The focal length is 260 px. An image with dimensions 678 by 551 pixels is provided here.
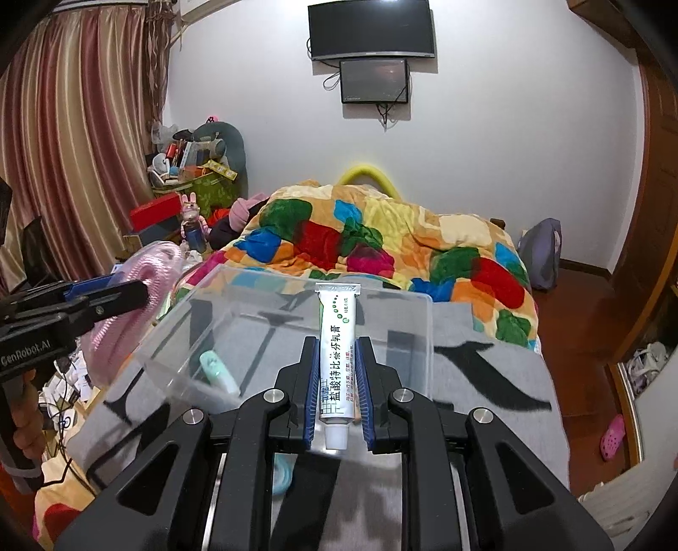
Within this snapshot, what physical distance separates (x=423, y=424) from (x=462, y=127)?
1.694 m

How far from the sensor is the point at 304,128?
1.502 m

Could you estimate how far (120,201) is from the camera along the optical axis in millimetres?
1264

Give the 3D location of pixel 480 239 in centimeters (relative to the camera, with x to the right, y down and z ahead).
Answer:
(45.0, -12.9, 69.7)

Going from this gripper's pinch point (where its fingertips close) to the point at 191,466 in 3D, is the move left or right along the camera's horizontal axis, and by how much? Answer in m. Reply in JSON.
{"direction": "left", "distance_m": 0.036}

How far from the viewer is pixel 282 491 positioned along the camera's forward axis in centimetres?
15.2

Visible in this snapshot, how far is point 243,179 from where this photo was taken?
1.762 m

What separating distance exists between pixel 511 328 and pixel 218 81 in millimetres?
2192

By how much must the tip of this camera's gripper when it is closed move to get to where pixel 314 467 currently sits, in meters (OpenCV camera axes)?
(-0.017, 0.122, 0.052)

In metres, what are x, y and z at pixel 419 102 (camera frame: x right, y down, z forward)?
(0.515, -1.060, 1.226)

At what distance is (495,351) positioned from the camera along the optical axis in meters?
0.273

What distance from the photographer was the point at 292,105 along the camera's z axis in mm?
1423

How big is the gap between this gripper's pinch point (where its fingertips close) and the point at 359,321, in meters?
0.170

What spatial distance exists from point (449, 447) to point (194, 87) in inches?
91.87

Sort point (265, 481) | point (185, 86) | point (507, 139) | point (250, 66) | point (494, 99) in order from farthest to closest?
1. point (185, 86)
2. point (250, 66)
3. point (507, 139)
4. point (494, 99)
5. point (265, 481)

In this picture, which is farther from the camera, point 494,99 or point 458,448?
point 494,99

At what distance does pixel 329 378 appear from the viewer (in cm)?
10.7

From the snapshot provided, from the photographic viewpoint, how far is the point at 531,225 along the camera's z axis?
141.0 cm

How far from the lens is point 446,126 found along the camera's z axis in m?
1.264

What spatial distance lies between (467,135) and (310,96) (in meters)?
1.009

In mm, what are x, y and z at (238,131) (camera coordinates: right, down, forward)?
(-677, -1087, 1581)

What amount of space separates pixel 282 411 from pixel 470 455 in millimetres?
59

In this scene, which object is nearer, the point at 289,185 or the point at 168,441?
the point at 168,441

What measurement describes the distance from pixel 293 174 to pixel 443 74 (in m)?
1.220

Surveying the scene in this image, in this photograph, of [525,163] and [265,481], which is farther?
[525,163]

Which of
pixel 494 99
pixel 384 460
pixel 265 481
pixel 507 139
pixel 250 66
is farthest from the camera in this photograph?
pixel 250 66

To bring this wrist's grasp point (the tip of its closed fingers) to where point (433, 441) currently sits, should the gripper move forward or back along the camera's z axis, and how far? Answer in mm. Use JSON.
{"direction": "back", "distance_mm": 74}
